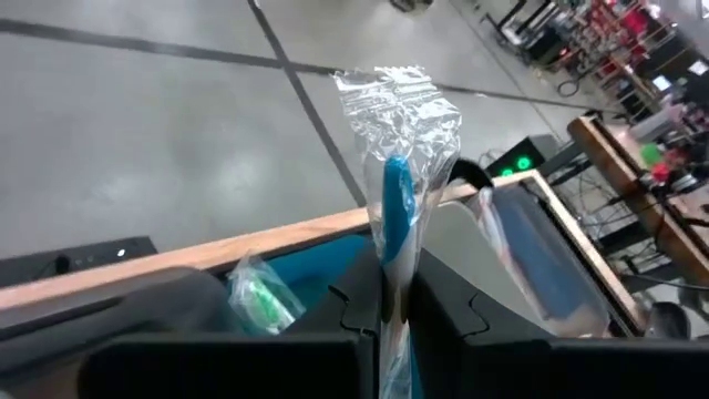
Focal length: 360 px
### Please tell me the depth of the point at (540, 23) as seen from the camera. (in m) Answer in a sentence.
Looking through the camera, the point at (540, 23) is about 5.18 metres away.

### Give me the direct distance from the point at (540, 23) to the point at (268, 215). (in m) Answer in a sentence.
Going straight from the point at (540, 23) to the point at (268, 215) covers 5.48 metres.

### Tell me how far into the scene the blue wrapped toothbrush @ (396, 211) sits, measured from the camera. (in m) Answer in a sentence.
The blue wrapped toothbrush @ (396, 211) is at a depth of 0.08 metres.

